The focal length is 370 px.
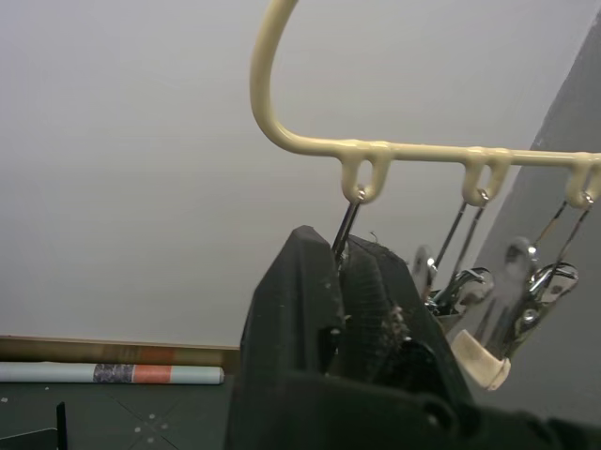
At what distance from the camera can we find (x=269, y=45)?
10.3cm

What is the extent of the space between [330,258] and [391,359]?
23 millimetres

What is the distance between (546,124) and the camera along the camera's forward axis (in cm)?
84.1

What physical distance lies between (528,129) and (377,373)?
3.130 feet

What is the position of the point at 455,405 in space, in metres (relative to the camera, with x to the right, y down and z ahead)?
(0.023, 0.026, 0.053)

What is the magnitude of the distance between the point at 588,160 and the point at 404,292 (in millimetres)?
136

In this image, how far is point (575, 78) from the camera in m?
0.779

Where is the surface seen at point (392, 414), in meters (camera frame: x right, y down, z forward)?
(0.013, 0.026, 0.050)

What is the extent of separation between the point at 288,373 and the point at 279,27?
3.57 inches

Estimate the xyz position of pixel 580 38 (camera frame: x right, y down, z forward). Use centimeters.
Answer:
(58.4, -38.7, 75.8)

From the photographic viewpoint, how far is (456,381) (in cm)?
6.4

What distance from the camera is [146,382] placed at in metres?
0.970

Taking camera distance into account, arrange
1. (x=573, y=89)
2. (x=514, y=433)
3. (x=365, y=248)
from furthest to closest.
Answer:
(x=573, y=89)
(x=365, y=248)
(x=514, y=433)

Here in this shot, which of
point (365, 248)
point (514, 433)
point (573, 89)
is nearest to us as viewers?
point (514, 433)

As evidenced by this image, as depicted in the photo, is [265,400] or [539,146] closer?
[265,400]

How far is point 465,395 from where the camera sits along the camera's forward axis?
2.50 inches

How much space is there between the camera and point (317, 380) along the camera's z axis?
0.180ft

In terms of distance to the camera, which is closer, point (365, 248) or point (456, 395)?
point (456, 395)

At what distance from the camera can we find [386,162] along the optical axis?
11.9cm

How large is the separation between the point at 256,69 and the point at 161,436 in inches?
40.99

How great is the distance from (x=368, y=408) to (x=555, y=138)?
1.010m

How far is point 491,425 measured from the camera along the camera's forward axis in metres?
0.051
